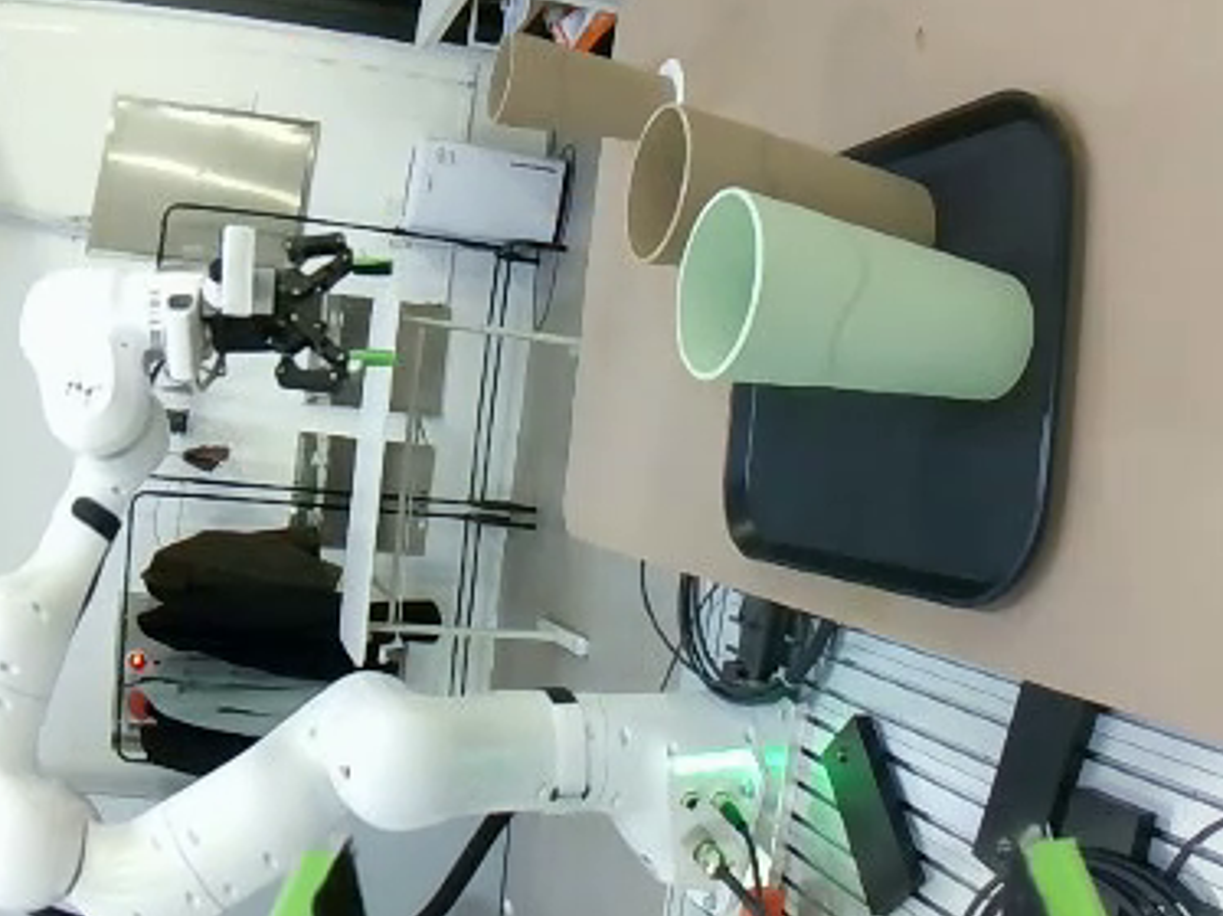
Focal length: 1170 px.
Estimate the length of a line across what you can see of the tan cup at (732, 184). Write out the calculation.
Actual size ≈ 16.1 cm
Opposite edges: (629, 184), (917, 184)
Size in the image = 917 - 629 = 288 px
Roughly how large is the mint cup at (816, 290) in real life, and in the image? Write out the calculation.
Actual size ≈ 17.3 cm
Opposite edges: (678, 281), (1030, 305)
Size in the image = sqrt((1030 - 678)^2 + (305 - 281)^2) = 353 px
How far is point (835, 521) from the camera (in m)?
0.708
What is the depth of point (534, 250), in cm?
449.4
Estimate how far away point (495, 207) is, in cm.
431.6
